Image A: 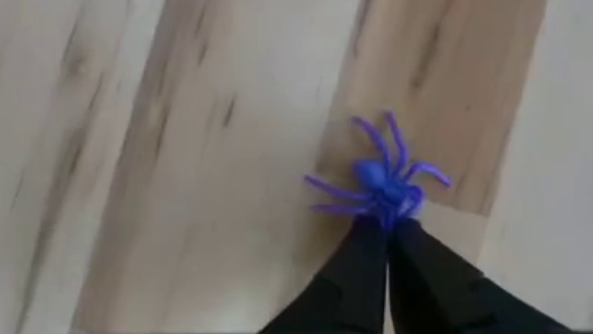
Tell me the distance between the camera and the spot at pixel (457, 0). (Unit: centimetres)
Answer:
10.5
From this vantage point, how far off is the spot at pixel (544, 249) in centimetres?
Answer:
10.5
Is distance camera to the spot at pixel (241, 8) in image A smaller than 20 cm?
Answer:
Yes
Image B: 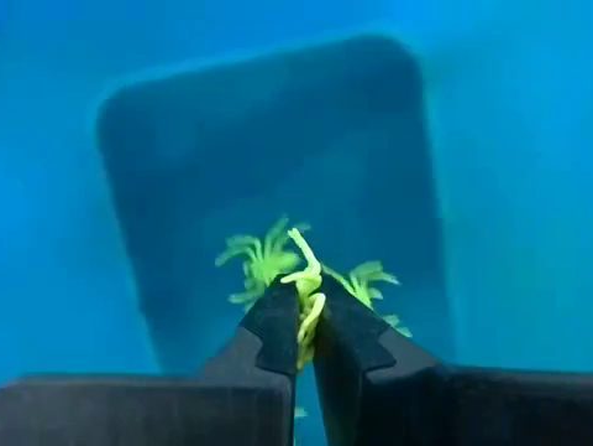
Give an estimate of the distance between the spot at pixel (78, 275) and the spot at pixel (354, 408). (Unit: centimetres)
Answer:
10.1
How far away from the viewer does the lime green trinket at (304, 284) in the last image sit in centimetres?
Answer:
9.7
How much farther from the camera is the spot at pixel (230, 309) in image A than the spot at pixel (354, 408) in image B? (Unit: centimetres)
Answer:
4.1
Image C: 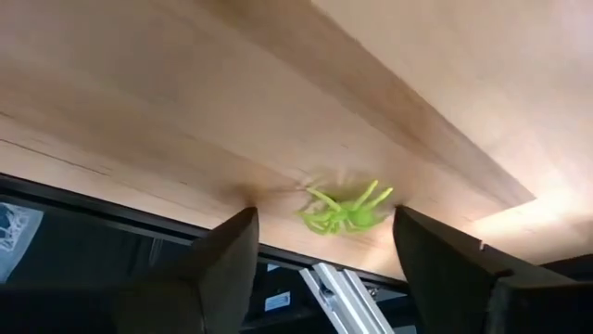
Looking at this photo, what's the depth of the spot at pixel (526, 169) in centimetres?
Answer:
8.7
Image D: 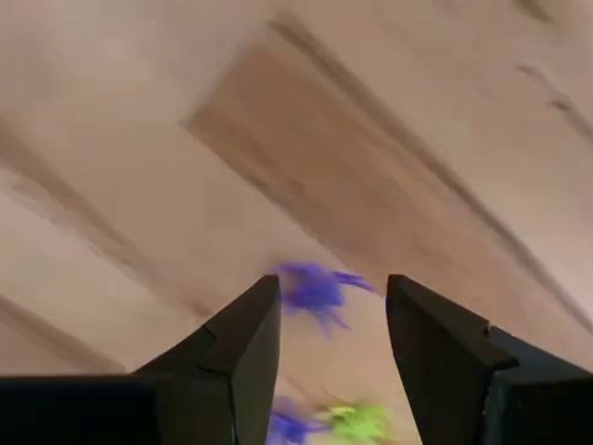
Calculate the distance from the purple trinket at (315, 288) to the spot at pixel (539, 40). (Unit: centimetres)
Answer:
9.2
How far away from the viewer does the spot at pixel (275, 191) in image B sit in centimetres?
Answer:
13.1
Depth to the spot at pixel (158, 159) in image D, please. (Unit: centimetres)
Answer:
11.2
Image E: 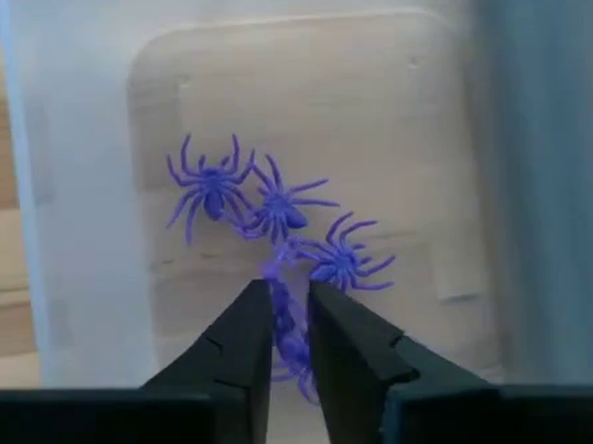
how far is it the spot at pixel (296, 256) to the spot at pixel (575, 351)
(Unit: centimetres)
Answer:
9.8
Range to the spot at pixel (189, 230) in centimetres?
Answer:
13.0
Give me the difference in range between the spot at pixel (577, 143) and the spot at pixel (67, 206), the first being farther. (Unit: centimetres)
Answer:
3.0
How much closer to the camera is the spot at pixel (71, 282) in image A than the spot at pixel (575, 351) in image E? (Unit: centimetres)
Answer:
4.2
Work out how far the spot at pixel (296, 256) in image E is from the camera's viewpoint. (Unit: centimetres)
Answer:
13.5
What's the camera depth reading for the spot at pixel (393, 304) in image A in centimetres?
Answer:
9.2
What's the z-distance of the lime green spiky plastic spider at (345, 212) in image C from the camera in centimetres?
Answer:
10.5
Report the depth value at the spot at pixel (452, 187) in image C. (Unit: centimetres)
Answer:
9.6
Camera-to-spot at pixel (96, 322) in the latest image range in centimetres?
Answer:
12.4
